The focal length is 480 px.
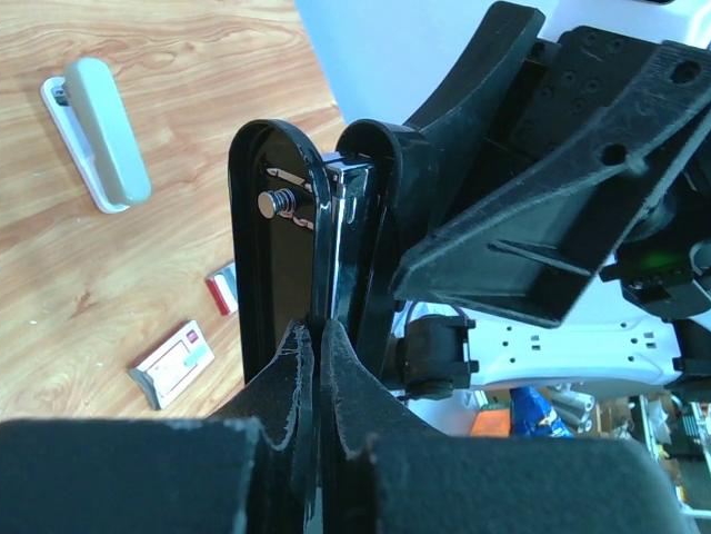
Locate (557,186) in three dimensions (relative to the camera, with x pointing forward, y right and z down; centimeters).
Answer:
(15.1, 6.1, -2.5)

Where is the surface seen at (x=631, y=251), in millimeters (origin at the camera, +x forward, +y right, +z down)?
(273, 151, -8)

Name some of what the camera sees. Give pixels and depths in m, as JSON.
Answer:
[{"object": "grey-white stapler", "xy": [102, 134], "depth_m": 0.322}]

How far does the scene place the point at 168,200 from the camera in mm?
413

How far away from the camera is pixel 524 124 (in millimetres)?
195

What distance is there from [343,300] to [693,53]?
13.2 cm

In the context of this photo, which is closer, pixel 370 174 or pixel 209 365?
pixel 370 174

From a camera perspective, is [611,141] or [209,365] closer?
[611,141]

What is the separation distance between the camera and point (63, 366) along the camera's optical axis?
0.307 metres

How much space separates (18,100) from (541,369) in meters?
0.512

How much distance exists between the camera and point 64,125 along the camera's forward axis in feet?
1.101

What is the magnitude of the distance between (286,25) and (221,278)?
0.404 meters

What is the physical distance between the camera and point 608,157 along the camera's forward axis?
0.158 meters

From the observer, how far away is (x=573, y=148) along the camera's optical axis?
158 millimetres

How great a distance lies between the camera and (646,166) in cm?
16.1

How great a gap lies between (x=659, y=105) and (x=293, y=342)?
0.437ft

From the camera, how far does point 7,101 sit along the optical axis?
311mm

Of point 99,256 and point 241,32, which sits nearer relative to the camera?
point 99,256
